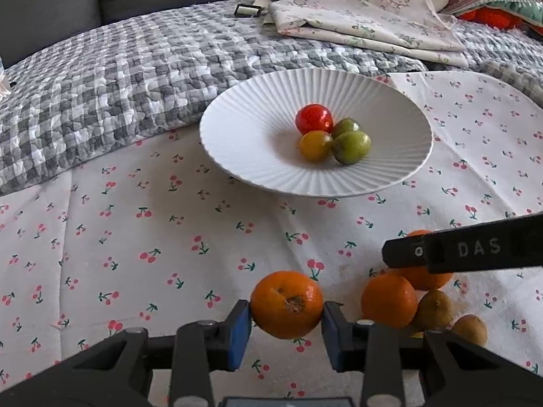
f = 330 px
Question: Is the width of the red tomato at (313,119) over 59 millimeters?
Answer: No

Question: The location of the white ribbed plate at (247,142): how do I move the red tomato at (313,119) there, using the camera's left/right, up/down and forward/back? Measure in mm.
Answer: 61 millimeters to the left, 23 millimeters down and 1 millimeter back

